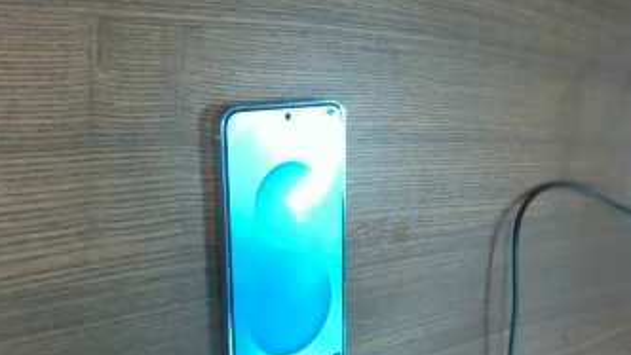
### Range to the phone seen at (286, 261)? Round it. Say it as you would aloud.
eleven inches

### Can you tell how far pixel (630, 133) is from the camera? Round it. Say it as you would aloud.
twenty-one inches

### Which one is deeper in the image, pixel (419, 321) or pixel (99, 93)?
pixel (419, 321)

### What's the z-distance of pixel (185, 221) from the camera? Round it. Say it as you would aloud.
ten inches

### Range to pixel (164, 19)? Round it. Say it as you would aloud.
ten inches

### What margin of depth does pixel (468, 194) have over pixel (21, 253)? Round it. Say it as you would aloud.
seven inches

